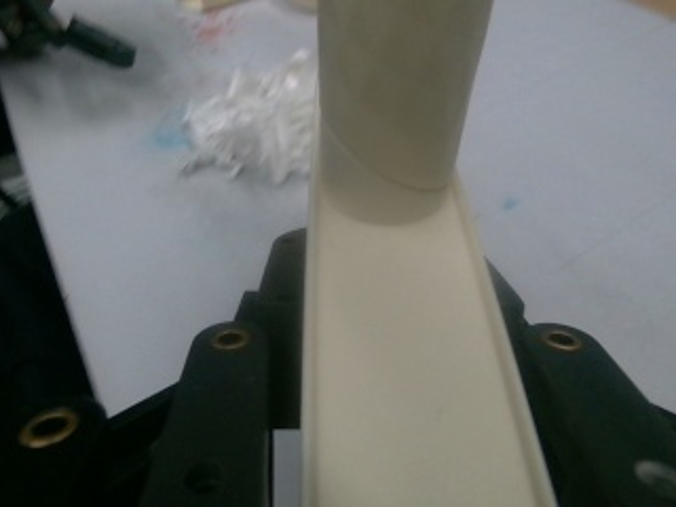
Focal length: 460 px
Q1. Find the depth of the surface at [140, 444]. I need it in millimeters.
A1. Roughly 68mm from the viewpoint.

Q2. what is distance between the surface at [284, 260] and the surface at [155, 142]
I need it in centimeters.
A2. Looks like 24.2cm.

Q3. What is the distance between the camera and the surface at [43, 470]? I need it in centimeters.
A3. Roughly 5.3cm.

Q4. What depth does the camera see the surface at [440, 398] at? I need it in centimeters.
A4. The camera is 6.8cm from the surface at [440, 398].

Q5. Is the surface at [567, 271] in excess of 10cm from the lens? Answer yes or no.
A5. yes

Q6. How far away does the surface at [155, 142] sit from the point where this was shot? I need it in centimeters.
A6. It's roughly 29.8cm from the lens.

